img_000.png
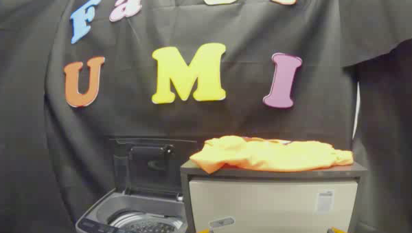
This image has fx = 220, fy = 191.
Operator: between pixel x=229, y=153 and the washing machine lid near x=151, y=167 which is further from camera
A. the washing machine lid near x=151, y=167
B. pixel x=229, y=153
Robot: A. the washing machine lid near x=151, y=167
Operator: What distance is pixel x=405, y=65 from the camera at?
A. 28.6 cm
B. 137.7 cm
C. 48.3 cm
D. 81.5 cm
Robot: C. 48.3 cm
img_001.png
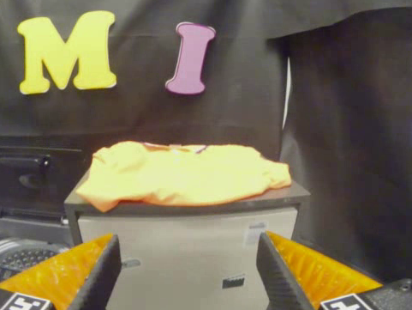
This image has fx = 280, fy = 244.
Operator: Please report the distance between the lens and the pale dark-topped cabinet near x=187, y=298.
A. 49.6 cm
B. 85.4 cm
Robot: A. 49.6 cm
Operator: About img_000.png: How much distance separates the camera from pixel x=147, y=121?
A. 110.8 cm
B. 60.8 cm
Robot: A. 110.8 cm
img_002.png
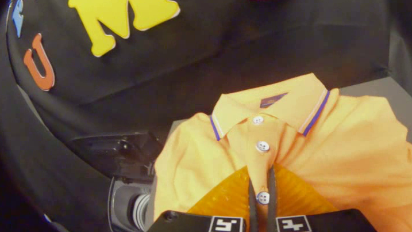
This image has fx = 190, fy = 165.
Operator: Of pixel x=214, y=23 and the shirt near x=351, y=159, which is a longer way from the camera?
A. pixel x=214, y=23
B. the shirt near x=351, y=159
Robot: A. pixel x=214, y=23
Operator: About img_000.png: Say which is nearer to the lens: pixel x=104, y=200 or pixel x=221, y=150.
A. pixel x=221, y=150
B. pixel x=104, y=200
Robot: A. pixel x=221, y=150
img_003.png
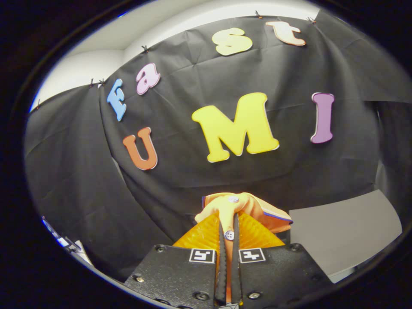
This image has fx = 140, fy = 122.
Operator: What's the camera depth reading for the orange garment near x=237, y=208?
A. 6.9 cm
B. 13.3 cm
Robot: B. 13.3 cm
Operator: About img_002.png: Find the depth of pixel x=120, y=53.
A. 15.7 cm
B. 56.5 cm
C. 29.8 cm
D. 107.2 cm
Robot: B. 56.5 cm
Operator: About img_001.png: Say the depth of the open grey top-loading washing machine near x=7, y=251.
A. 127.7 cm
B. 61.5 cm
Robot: B. 61.5 cm
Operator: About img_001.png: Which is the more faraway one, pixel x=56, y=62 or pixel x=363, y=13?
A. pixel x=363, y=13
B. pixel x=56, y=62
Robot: B. pixel x=56, y=62
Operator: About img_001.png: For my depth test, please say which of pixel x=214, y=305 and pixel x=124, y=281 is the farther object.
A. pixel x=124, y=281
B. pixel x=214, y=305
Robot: B. pixel x=214, y=305
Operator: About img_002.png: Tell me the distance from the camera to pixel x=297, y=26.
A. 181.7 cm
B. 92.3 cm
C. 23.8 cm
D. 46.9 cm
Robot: D. 46.9 cm
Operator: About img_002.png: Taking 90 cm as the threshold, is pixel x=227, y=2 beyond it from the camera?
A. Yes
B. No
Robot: B. No
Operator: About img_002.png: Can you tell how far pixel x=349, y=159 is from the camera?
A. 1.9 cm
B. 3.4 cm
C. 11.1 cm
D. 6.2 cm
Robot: C. 11.1 cm
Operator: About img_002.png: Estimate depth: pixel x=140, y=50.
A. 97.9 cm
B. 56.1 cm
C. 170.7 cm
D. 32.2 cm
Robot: B. 56.1 cm
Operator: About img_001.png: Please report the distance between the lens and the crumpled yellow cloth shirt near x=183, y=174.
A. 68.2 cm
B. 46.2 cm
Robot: B. 46.2 cm
